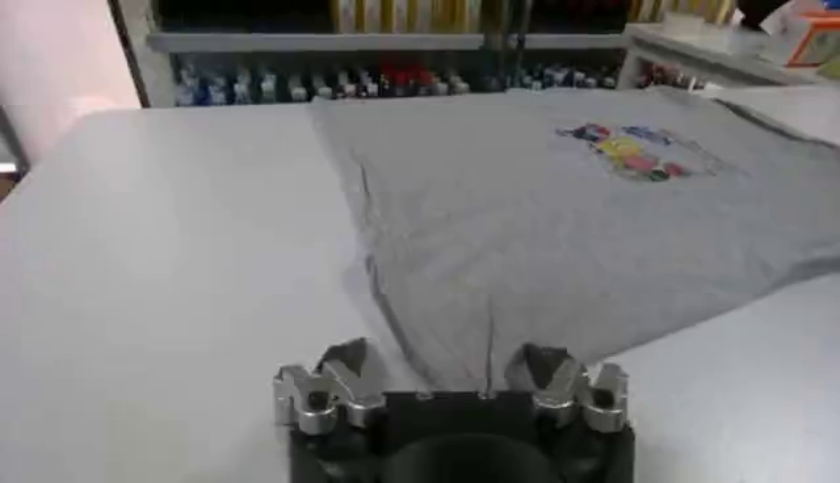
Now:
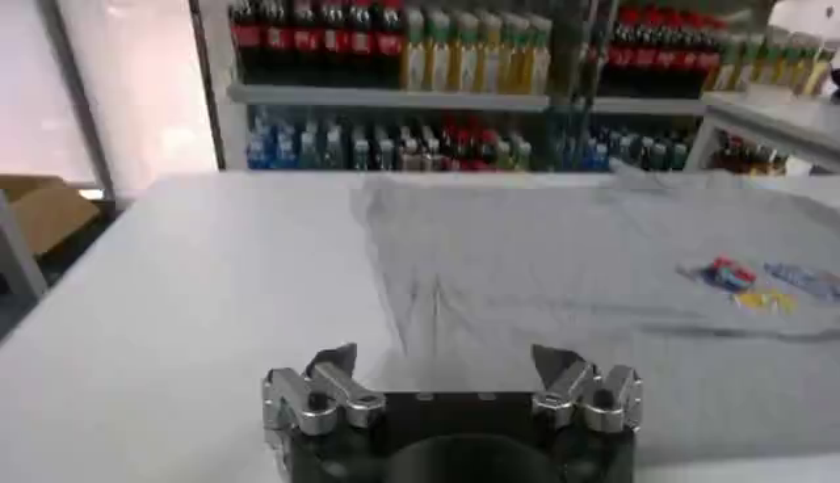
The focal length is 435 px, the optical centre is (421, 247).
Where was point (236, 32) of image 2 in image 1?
out of view
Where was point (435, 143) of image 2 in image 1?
[373, 87]
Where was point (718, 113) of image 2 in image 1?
[642, 44]
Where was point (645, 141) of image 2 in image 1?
[577, 75]
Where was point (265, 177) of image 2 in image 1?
[200, 111]
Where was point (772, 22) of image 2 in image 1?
out of view
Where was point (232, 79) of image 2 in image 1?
[150, 28]
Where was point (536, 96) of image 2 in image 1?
[470, 34]
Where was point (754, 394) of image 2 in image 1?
[645, 251]
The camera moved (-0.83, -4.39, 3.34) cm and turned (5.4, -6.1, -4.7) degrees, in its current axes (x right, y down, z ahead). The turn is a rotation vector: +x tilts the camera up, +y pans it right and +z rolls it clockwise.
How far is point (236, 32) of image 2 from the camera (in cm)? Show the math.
Match in image 1: out of view, so can't triangulate
Depth ~ 107.0 cm
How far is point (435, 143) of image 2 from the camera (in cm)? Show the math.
Match in image 1: (373, 87)
Lens distortion: small
With the camera's turn undone = (373, 87) rotated by (-5.4, 6.1, 4.7) degrees = (431, 131)
Disparity in y = 131 - 143 = -12 px
Pixels from centre = 131 - 247 = -116 px
Depth = (focal length * move down - pixels from centre * move ahead) / disparity = (435 * (-4.39) - (-116) * 3.34) / (-12) = (-1909.65 - (-387.44)) / (-12) = -1522.21 / (-12) = 126.9 cm
